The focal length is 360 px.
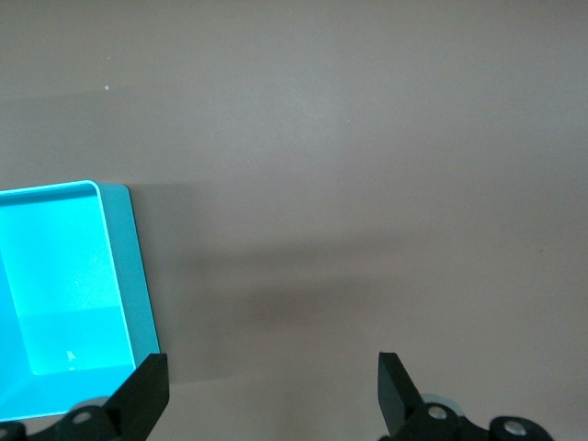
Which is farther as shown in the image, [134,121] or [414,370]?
[414,370]

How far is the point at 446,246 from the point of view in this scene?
0.572m

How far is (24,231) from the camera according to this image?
22.15 inches

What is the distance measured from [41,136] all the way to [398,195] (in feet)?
1.833

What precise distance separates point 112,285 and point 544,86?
74.3 centimetres

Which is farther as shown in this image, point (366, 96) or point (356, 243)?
point (356, 243)

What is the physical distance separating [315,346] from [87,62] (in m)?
0.569

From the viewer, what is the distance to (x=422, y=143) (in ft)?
1.790

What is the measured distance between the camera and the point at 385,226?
566mm

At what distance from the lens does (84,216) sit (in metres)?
0.561

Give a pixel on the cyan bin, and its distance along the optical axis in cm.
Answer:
(130, 266), 52.6 cm

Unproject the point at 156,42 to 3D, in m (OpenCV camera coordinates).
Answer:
(-0.207, -0.268, 0.521)

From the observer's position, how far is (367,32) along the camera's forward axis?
20.46 inches

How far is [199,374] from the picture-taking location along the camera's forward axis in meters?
0.608

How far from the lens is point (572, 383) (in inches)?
24.11

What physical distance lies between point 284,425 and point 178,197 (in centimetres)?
43.5

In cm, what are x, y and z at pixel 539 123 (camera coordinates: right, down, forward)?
(37.2, -15.5, 54.1)
